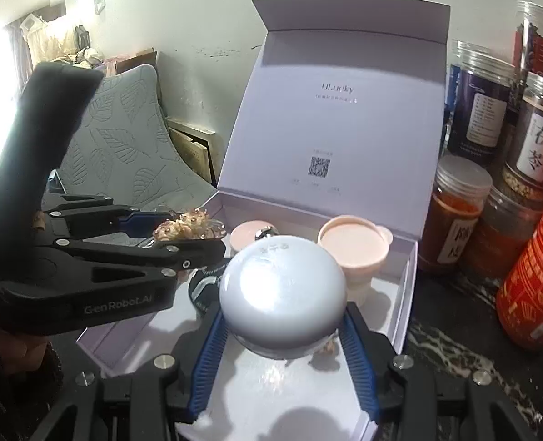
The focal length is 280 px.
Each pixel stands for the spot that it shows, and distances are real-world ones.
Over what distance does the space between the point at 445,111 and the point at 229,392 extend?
345mm

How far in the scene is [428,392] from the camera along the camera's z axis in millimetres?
56

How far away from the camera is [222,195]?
317 millimetres

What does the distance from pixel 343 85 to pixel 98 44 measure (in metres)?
2.284

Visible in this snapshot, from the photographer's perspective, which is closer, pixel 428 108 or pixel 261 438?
pixel 261 438

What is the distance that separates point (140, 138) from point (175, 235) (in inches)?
30.94

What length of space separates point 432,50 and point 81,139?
876 mm

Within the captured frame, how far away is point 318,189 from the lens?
270mm

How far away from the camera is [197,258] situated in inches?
6.56

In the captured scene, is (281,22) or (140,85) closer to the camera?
(281,22)

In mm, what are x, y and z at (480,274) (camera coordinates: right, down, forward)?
(231, 57, 243)

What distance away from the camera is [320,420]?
0.560ft

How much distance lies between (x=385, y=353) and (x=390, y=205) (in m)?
0.188

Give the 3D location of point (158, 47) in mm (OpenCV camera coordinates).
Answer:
(-452, -688, 889)

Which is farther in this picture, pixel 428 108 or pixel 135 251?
pixel 428 108

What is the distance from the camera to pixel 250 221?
0.305 meters

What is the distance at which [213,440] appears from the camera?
0.162m

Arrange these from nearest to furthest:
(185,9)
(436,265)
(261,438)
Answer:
(261,438) < (436,265) < (185,9)

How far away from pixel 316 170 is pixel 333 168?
17 millimetres

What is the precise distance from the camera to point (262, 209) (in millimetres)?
301

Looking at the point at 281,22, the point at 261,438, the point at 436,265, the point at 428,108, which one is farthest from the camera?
the point at 281,22

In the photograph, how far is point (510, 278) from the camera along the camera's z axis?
0.652 ft

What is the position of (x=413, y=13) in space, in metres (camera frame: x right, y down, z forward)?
(0.143, -0.219, 0.202)
